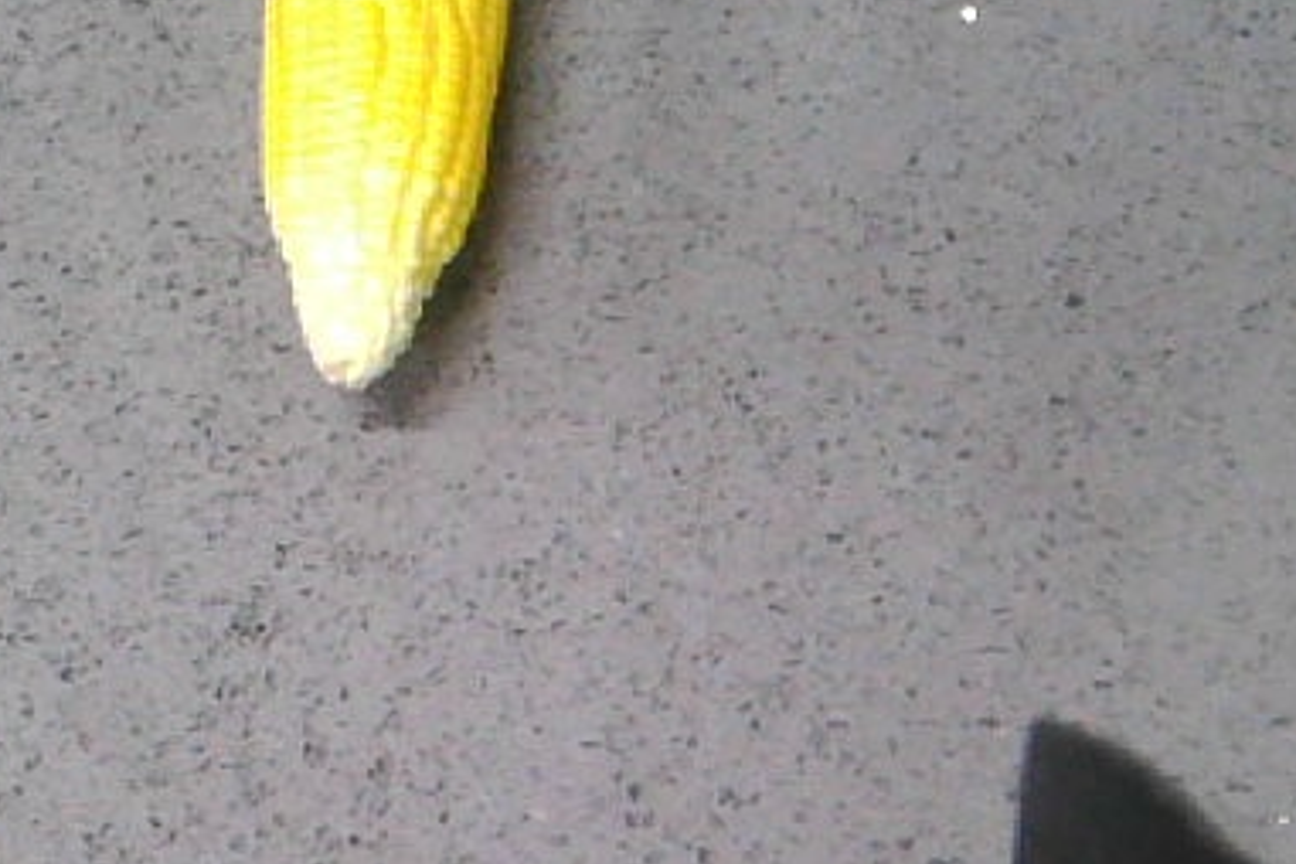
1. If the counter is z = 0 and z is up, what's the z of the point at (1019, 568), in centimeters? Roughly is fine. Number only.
0
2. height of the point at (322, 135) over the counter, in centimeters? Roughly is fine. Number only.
4
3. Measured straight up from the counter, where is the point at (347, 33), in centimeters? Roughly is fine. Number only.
4
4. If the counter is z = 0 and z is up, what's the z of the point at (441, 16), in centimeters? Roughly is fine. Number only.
4
